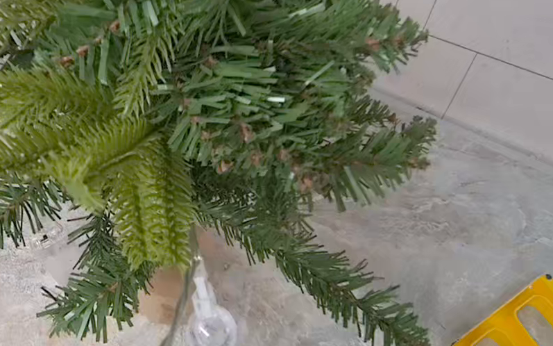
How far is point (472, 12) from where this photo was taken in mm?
568

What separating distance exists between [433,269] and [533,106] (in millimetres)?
230

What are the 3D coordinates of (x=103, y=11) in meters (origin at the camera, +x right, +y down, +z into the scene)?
(-0.060, -0.052, 0.150)

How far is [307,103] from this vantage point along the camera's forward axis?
168mm

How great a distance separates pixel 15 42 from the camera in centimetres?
15.6

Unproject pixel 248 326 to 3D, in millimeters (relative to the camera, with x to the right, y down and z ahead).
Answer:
(-29, 126, 418)

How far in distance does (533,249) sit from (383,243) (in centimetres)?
13.8

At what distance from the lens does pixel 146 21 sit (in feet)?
0.488

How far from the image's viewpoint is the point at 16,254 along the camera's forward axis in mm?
420

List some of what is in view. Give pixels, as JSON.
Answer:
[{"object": "string lights", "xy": [213, 328]}]

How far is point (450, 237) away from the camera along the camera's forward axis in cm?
51.5

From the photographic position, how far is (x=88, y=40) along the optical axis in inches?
5.79

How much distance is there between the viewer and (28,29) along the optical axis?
0.153m
